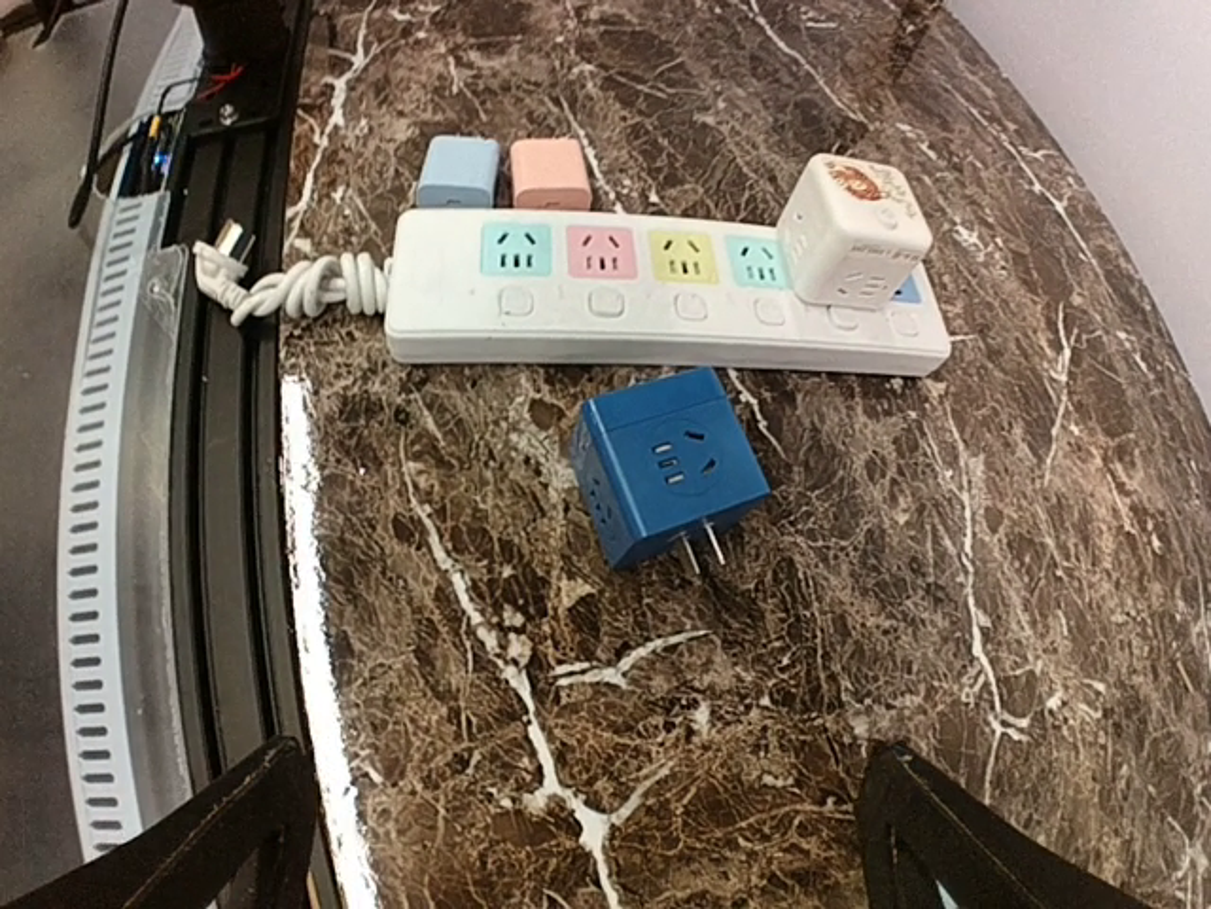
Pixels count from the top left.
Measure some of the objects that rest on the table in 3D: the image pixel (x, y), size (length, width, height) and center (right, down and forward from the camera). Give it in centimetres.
light blue block: [458, 171]; [4.4, 4.1, 2.7]; [-8.0, -15.3, 33.6] cm
pink block: [547, 173]; [4.3, 4.2, 2.7]; [-3.2, -15.4, 34.4] cm

